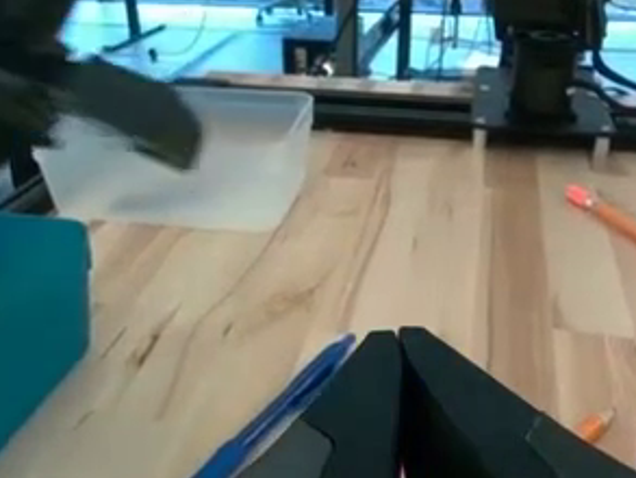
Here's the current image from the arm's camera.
What's farther from the viewpoint: the spot at pixel x=48, y=248 or the spot at pixel x=1, y=27?
The spot at pixel x=48, y=248.

How much further from the camera does the spot at pixel x=337, y=48 appear to be than the spot at pixel x=44, y=94?
170.1 centimeters.

Determine whether the spot at pixel x=526, y=279 is located at a distance greater than 98 centimeters from the camera.
No.

Judging by depth only, is the spot at pixel x=185, y=64 nearer to the viewer than the spot at pixel x=48, y=57?
No.

Quick check: how far is the spot at pixel x=337, y=48 from the spot at pixel x=48, y=57?
175.7 centimeters.

If you measured straight from the spot at pixel x=526, y=279 to the spot at pixel x=48, y=248 with a ruler, what would you get?
27.7 centimeters.

